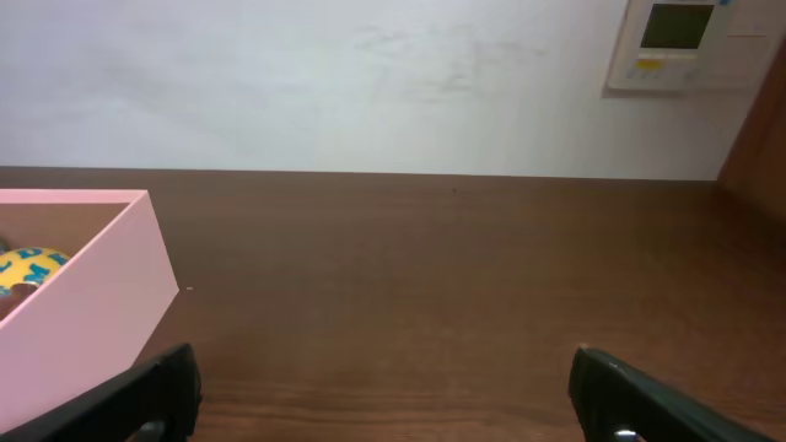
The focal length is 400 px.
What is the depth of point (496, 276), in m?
0.40
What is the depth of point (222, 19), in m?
0.52
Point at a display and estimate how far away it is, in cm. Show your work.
Pixel: (678, 44)
Opposite edges: (646, 26), (706, 26)
Apparent size = 706 - 646 = 60 px
Actual size ≈ 7.8 cm
Distance = focal length × actual size / apparent size = 400 × 7.8 / 60 = 52.0 cm
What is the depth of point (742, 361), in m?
0.32
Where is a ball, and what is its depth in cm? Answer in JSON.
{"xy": [26, 267], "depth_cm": 28.7}
